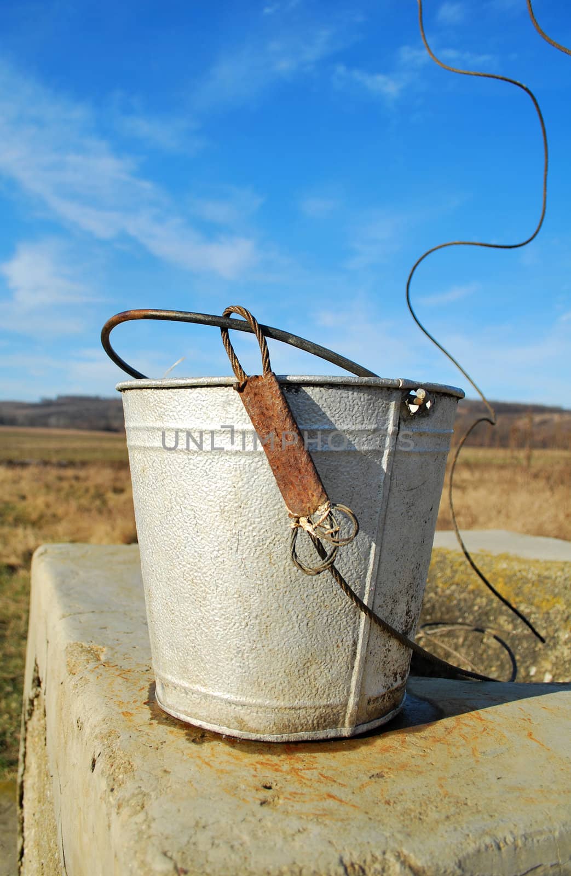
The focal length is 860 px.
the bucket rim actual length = 10.8 in
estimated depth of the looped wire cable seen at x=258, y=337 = 26.5 in
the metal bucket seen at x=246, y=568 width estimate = 11.9 in
